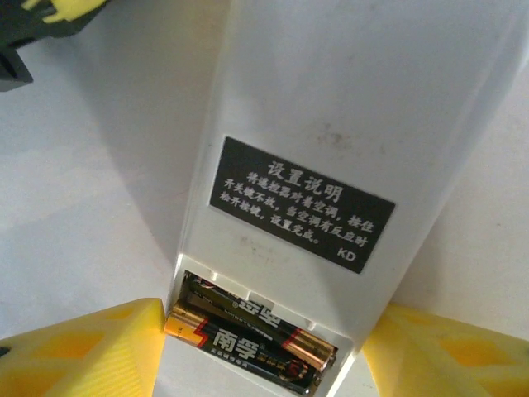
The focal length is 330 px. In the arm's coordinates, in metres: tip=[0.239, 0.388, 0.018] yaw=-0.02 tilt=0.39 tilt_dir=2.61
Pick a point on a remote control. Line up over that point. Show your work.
Remote control: pixel (330, 99)
Where the gripper would land: (267, 314)
Gap right in the image ~ 0.017 m
Gap up in the image ~ 0.059 m
Image right, in the arm's axes = (cos(yaw), sin(yaw)) = (cos(-0.02), sin(-0.02)) = (1.000, -0.020)
Image up, in the arm's axes = (-sin(yaw), cos(yaw)) = (0.020, 1.000)
Move = gap right * image right + gap up * image up = 0.017 * (1.000, -0.020) + 0.059 * (0.020, 1.000) = (0.018, 0.059) m
New position = tip + move = (0.239, 0.388) + (0.018, 0.059) = (0.257, 0.447) m
Length of the move = sqrt(0.018**2 + 0.059**2) = 0.062 m
Lined up before moving (within 0.02 m)? 0.062 >= 0.02, so no
